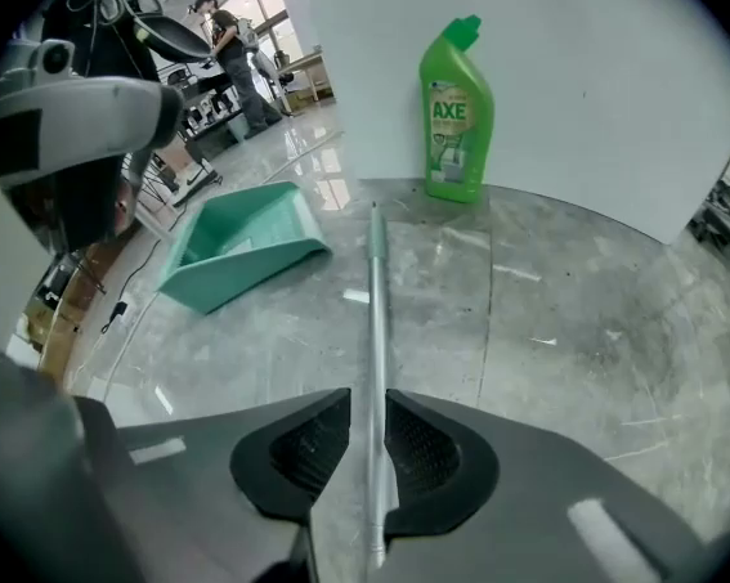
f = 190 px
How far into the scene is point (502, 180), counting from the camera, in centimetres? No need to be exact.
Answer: Its depth is about 25 centimetres.
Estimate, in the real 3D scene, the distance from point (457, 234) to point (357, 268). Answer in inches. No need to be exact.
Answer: That's roughly 5 inches.
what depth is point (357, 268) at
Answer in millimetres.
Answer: 240 millimetres or so.
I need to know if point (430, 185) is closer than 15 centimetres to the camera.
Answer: No
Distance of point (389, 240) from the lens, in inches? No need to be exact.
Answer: About 10 inches.
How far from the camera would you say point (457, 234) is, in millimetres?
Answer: 231 millimetres or so.
